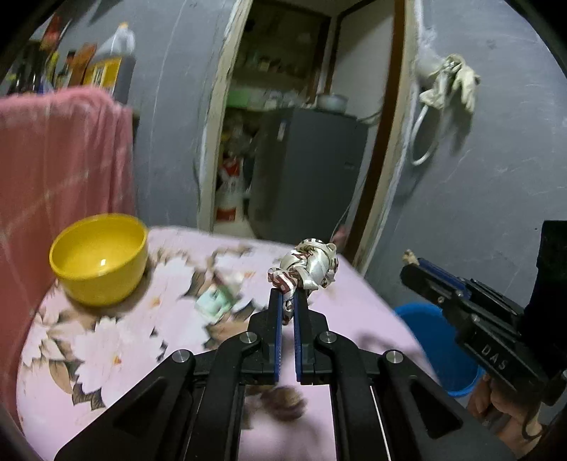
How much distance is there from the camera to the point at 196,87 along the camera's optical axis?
465 mm

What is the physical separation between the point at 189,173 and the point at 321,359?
638mm

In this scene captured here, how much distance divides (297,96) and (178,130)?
1598 millimetres

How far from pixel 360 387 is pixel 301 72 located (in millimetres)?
2144

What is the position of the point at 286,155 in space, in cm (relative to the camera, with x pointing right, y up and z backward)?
(0.7, 40.5, -100.0)

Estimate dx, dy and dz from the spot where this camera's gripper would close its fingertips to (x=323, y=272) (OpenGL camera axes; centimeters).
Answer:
(2.5, 1.4, -0.5)

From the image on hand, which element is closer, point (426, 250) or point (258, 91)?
point (426, 250)

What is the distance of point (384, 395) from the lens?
55 mm

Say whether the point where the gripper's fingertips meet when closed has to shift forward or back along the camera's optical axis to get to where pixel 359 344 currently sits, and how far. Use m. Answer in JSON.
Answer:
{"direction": "forward", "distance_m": 0.079}

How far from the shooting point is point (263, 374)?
0.218 ft

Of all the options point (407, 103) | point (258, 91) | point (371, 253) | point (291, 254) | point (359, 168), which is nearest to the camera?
point (291, 254)

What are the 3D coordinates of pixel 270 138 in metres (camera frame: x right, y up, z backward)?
(-0.084, 0.579, -1.157)

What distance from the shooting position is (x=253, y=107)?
1.566m

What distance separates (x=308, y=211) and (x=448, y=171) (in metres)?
0.760

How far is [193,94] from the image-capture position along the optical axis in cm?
47.3

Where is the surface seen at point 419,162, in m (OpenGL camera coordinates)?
(0.537, 0.304, -0.708)

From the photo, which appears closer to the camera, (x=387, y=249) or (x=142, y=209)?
(x=142, y=209)

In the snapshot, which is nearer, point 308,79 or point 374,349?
point 374,349

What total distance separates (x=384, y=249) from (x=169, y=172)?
966 mm

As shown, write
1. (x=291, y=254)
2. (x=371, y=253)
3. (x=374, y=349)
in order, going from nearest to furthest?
(x=291, y=254)
(x=374, y=349)
(x=371, y=253)

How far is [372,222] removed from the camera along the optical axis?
92.9 cm

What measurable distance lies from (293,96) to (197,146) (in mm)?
1561

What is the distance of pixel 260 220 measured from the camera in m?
1.356

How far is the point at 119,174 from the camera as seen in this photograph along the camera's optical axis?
1.190 feet

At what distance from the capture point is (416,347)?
21.1cm

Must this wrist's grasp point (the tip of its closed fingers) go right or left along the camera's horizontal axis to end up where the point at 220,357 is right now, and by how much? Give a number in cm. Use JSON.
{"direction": "left", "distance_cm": 2.2}

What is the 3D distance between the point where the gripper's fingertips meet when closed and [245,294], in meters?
0.128
